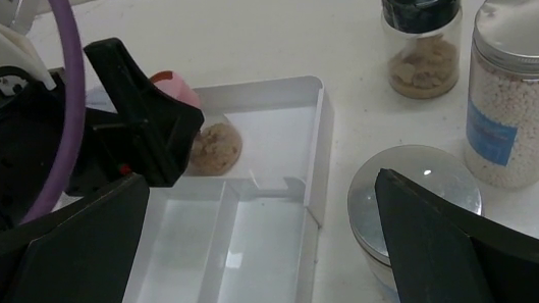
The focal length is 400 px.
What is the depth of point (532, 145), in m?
0.255
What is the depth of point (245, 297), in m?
0.325
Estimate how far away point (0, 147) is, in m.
0.208
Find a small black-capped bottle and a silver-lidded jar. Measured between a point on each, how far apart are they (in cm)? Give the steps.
Small black-capped bottle: pixel (422, 2), depth: about 29.8 cm
Silver-lidded jar: pixel (535, 29), depth: about 20.4 cm
Difference in the image plane: about 4.9 cm
Depth difference = 29.8 - 20.4 = 9.4 cm
Straight-line distance = sqrt(difference in the image plane^2 + depth difference^2) = sqrt(4.9^2 + 9.4^2) = 10.6 cm
